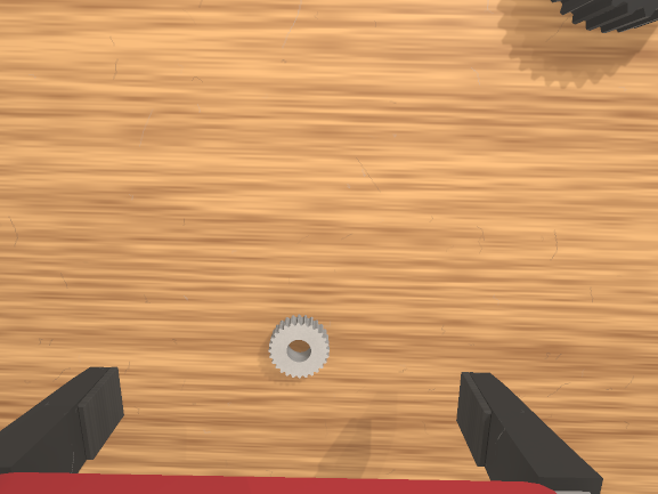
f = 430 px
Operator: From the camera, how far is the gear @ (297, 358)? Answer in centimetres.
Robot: 17.1 centimetres.
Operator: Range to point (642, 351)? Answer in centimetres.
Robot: Somewhere near 17.8 centimetres.
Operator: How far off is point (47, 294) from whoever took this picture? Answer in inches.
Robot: About 6.6 inches from the camera.
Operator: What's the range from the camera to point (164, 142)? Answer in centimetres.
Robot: Around 15.4 centimetres.
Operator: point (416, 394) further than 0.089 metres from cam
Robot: Yes
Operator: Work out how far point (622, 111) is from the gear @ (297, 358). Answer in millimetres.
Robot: Just about 150 millimetres.
